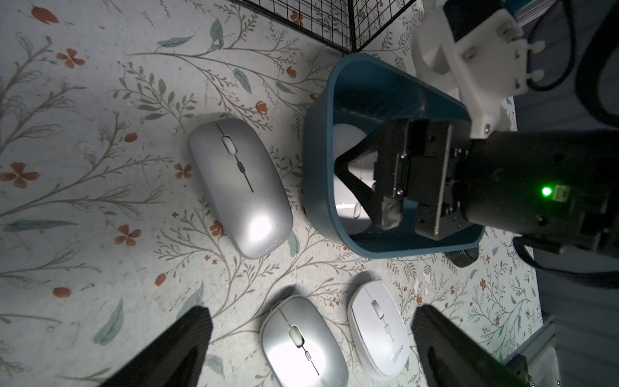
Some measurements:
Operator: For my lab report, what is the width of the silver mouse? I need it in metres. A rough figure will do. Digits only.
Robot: 0.06
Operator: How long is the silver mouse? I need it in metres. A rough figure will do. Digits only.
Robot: 0.11
